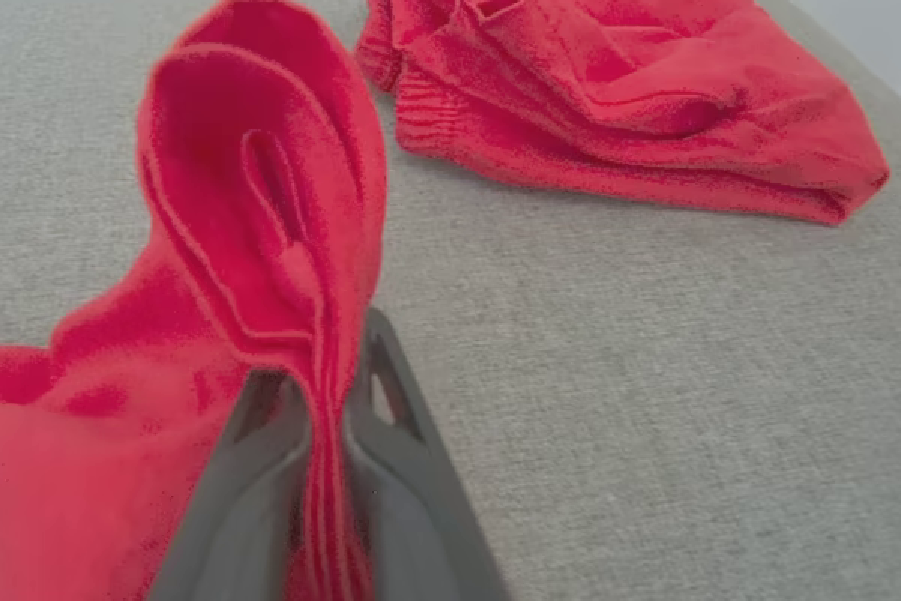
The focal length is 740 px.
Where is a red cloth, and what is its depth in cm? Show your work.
Pixel: (590, 69)
Edge pixels: (370, 9), (847, 88)
Apparent size = √((847 − 370)² + (88 − 9)²) = 483 px
Real size ≈ 14.9 cm
Depth = focal length × real size / apparent size = 740 × 14.9 / 483 = 22.8 cm
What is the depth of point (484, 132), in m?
0.221
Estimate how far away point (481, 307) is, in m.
0.202
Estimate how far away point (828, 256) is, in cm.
21.8
